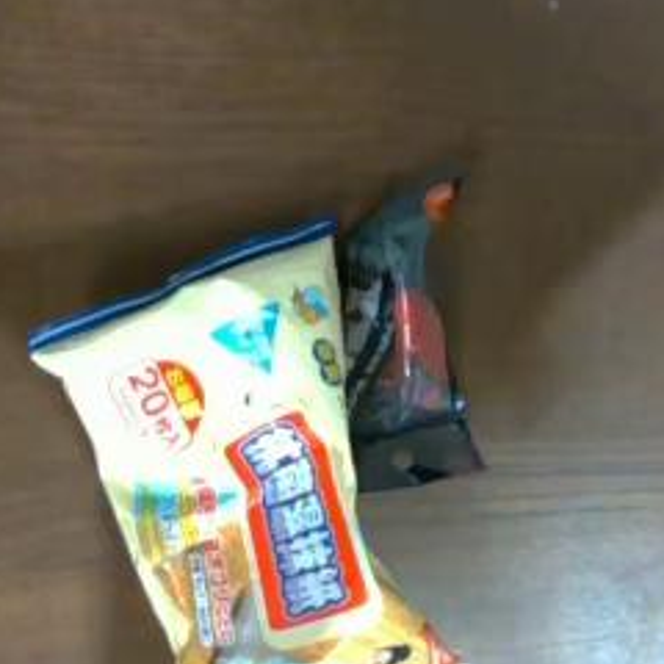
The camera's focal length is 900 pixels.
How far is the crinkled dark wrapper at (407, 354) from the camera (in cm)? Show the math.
Actual span: about 12.4 cm
Edge pixels: (395, 199), (418, 483)
Apparent span = sqrt((418 - 395)^2 + (483 - 199)^2) = 285 px
Depth = focal length * actual span / apparent span = 900 * 12.4 / 285 = 39.2 cm
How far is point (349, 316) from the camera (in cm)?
39.3
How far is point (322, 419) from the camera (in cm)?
35.8
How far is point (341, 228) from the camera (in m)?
0.397
